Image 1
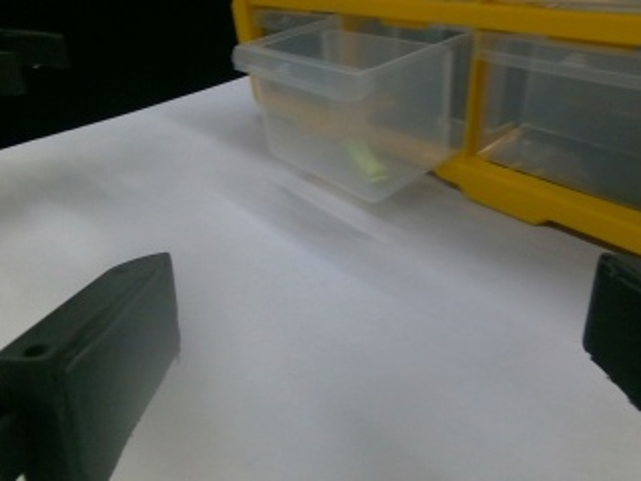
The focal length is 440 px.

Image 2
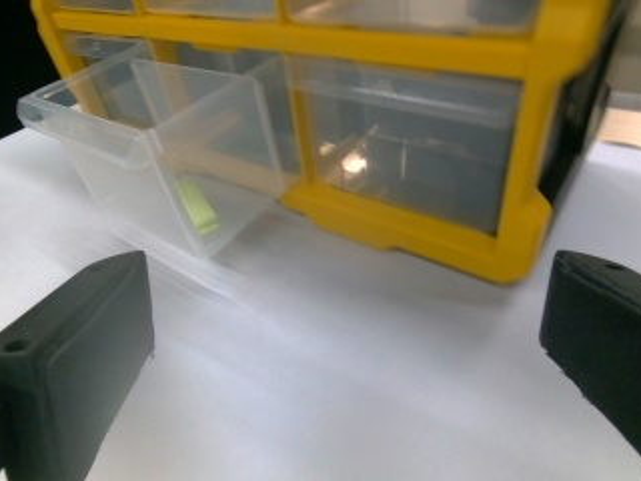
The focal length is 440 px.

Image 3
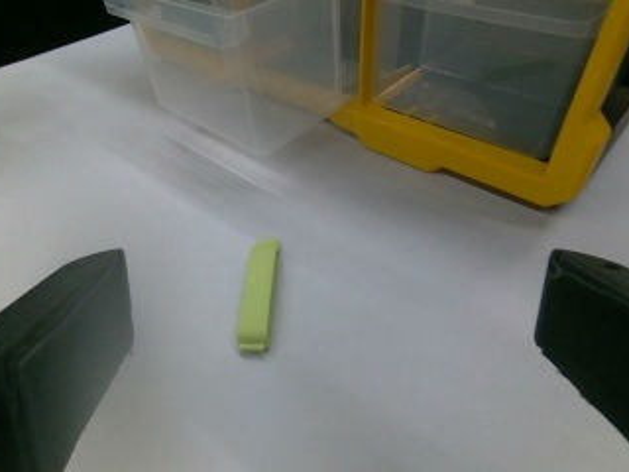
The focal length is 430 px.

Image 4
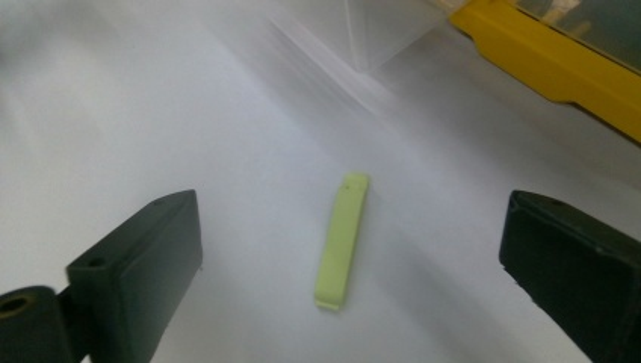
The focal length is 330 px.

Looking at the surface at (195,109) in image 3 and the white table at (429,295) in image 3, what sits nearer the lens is the white table at (429,295) in image 3.
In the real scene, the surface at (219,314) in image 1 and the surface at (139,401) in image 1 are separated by 159 millimeters, point to point.
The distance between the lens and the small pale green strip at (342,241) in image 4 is 156 millimeters.
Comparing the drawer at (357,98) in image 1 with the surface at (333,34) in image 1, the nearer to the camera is the drawer at (357,98) in image 1.
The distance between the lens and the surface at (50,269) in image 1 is 281 millimeters.
